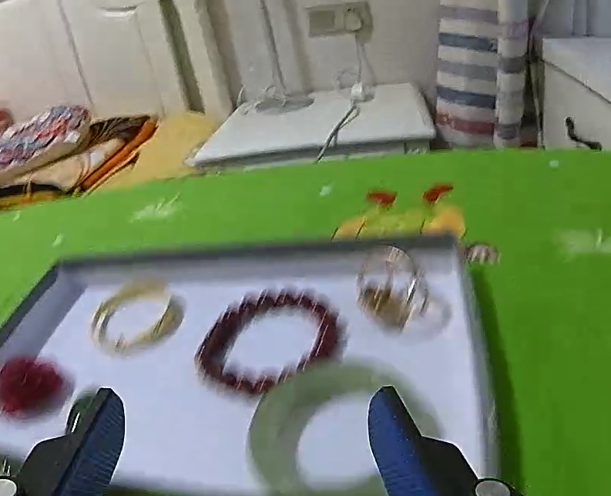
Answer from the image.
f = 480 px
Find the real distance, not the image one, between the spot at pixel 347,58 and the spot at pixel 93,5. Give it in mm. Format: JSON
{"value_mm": 759}
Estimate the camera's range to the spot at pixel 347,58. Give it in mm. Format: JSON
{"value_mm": 1251}
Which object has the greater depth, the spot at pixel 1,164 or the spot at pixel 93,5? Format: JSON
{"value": "spot at pixel 93,5"}
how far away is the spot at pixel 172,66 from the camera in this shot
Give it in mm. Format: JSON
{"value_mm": 1272}
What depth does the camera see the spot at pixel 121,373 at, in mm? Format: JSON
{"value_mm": 263}
